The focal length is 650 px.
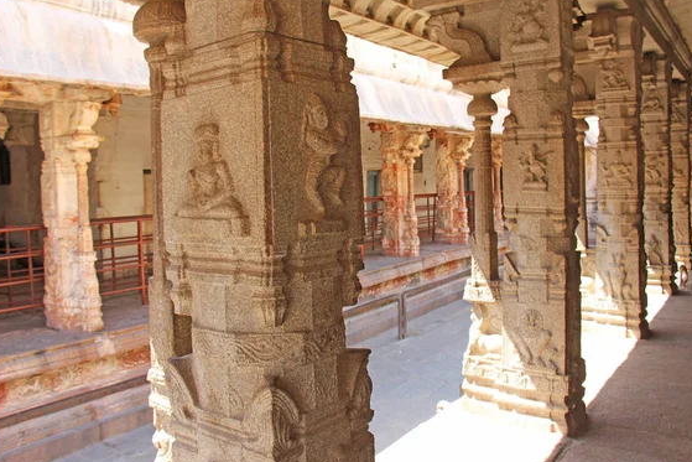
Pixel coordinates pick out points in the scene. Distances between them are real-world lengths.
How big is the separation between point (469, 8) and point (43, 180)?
548cm

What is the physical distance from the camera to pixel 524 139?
4.09 metres

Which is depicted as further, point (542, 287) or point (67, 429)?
point (67, 429)

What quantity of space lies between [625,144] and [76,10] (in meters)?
5.96

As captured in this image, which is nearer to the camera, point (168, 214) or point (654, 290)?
point (168, 214)

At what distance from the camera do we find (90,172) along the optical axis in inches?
446

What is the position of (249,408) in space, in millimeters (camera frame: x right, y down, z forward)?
(-327, 599, 2220)

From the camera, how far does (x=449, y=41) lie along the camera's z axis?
5.14 metres

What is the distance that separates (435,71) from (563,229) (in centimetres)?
1130

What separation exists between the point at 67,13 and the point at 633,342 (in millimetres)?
6770

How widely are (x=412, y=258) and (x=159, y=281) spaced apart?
11.4 m

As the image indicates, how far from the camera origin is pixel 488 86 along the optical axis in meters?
5.09

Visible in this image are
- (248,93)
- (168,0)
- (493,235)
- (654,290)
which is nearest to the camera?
(248,93)

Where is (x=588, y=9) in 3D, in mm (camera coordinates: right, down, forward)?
(2219, -2026, 5951)

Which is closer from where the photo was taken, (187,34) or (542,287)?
(187,34)

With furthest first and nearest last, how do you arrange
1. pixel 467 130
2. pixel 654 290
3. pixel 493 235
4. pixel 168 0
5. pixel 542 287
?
pixel 467 130, pixel 654 290, pixel 493 235, pixel 542 287, pixel 168 0

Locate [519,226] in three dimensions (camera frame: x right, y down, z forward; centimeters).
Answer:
(113, -3, 423)

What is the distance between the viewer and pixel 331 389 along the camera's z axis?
2349 mm

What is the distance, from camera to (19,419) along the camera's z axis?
6915 millimetres

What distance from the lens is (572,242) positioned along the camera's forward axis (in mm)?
4183

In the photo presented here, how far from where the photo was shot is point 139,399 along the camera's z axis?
316 inches

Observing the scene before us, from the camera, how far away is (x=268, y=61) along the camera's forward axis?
2097mm

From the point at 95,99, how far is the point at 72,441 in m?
3.84
